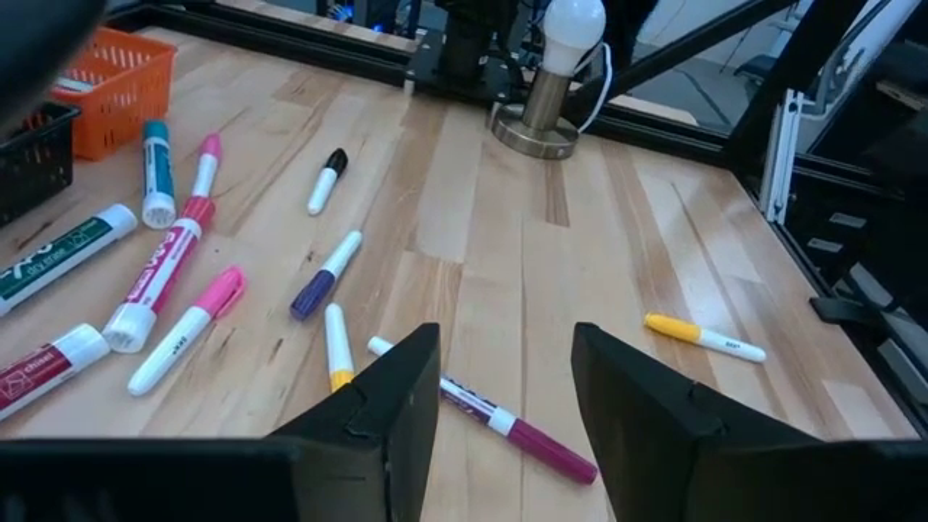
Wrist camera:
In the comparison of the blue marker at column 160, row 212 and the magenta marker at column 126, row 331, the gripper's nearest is the magenta marker.
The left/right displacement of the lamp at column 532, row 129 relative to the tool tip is 2.3 in to the right.
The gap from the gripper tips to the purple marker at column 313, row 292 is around 7.7 in.
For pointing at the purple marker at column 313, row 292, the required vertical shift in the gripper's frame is down.
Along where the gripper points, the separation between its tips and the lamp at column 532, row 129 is 16.9 in.
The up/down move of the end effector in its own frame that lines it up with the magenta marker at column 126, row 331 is 2.1 in down.
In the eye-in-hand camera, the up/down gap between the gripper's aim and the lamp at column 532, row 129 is 0.8 in up.
